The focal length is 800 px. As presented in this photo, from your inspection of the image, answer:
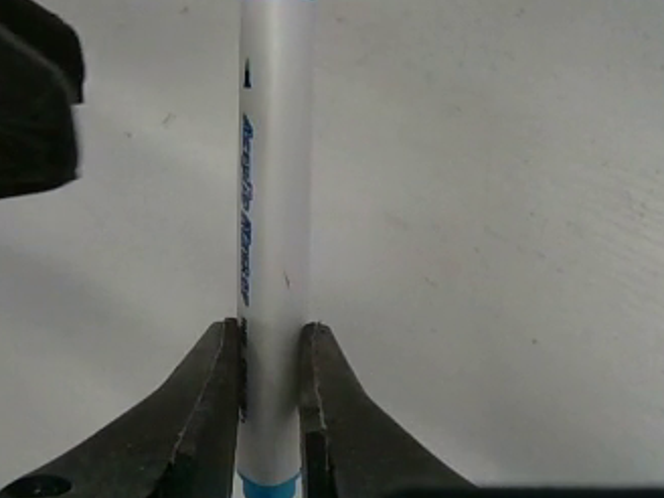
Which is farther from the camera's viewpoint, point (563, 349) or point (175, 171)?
point (175, 171)

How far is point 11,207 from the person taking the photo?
338 millimetres

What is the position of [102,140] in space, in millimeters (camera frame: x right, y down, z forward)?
(-95, -45, 325)

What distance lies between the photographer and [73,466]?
81 millimetres

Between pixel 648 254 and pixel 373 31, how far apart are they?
0.122 metres

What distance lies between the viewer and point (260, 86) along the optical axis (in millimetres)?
133

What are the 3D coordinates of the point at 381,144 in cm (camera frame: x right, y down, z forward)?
(1.7, -3.7, 28.2)

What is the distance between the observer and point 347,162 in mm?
286

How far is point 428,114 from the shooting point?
0.277 m

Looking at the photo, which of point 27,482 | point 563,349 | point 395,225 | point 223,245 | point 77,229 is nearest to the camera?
point 27,482

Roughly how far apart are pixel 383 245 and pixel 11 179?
20.0 centimetres

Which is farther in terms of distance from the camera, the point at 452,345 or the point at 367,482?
the point at 452,345

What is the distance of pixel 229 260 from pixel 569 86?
134 millimetres

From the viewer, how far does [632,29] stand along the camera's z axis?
0.257 metres

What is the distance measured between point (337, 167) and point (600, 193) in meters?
0.090

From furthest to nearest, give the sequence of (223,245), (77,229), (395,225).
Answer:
(77,229)
(223,245)
(395,225)

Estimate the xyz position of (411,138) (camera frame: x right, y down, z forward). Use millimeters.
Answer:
(28, -38, 278)

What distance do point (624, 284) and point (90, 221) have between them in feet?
0.672

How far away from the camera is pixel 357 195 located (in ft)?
0.928

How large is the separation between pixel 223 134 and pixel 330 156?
46 mm

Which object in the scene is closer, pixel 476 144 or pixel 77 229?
pixel 476 144

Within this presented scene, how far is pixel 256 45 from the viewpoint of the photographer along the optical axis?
5.20 inches

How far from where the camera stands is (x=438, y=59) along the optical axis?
0.278 meters
